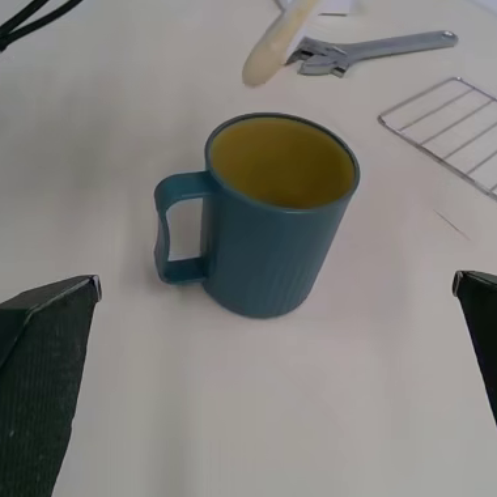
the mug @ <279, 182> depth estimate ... 30.8 cm
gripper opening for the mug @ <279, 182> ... 8.8 cm
